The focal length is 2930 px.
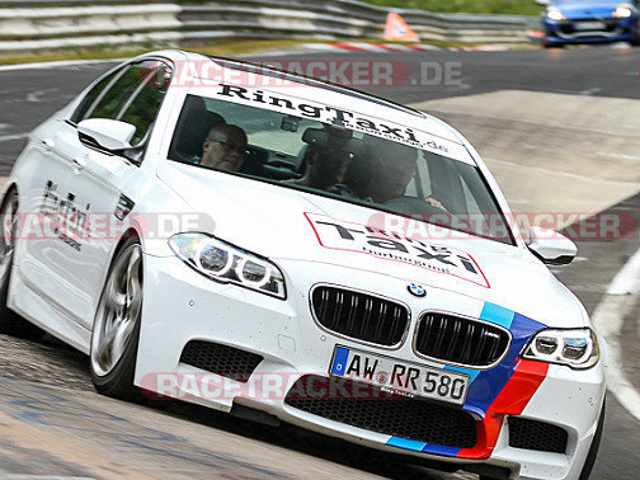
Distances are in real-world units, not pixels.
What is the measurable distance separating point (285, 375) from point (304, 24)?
48730 mm

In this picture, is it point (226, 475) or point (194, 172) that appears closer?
point (226, 475)

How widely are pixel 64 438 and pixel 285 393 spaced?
76.5 inches

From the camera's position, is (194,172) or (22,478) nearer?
(22,478)

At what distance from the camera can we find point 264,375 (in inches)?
454

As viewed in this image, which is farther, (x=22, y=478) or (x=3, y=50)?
(x=3, y=50)

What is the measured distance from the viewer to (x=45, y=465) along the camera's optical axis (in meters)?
8.74

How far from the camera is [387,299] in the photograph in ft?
37.8

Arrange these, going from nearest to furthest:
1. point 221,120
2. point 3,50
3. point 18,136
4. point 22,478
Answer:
point 22,478 → point 221,120 → point 18,136 → point 3,50

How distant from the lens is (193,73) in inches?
588

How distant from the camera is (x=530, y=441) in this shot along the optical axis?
1212cm

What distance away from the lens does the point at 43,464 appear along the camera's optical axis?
876cm

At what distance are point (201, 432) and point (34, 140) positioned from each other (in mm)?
5202

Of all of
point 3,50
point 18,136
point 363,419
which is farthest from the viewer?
point 3,50

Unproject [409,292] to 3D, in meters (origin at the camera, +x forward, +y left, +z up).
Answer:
(11.60, -0.35, -0.21)

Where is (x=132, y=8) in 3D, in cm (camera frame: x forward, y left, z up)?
(4945, 316, 391)

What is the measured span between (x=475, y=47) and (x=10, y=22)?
31.3 m

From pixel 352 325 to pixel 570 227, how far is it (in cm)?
1612

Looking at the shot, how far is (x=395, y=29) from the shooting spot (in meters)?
65.8

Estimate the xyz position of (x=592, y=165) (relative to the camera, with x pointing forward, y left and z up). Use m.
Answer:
(32.46, -3.02, 0.82)

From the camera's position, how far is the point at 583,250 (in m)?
26.3

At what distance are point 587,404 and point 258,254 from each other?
1615mm

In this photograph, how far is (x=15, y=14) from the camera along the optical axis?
4450cm
